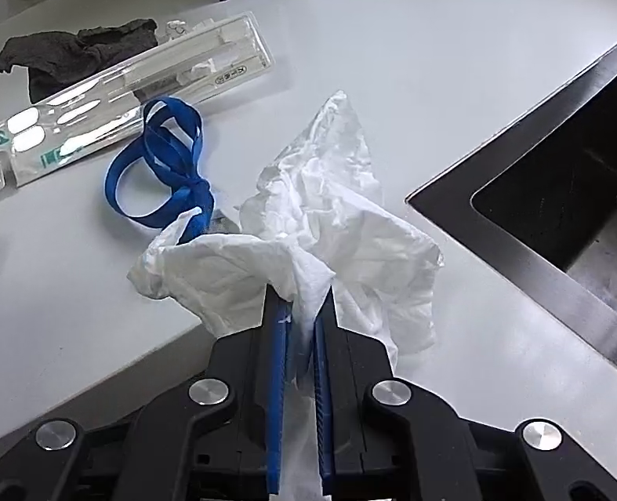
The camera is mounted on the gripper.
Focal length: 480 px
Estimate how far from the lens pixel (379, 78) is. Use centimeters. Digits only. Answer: 33.3
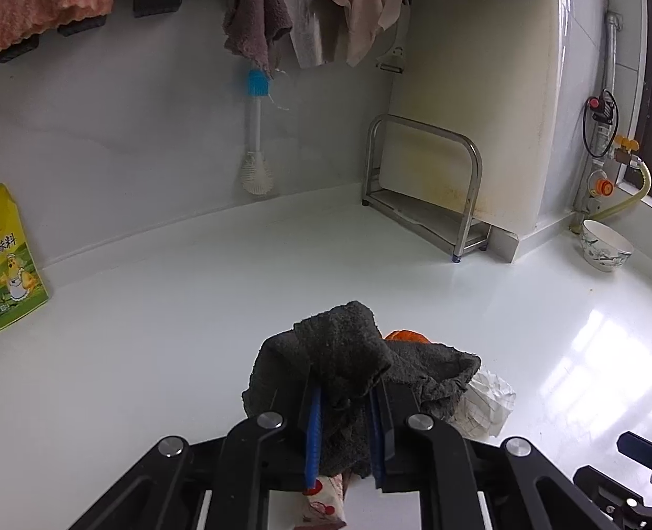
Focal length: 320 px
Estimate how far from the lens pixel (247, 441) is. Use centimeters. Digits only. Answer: 6.6
